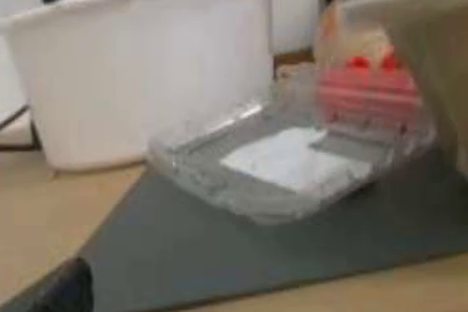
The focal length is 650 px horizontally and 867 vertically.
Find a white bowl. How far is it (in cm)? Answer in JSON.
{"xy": [135, 59], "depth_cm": 44.1}
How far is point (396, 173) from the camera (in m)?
0.308
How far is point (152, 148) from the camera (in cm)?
42.8
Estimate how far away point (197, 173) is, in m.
0.371
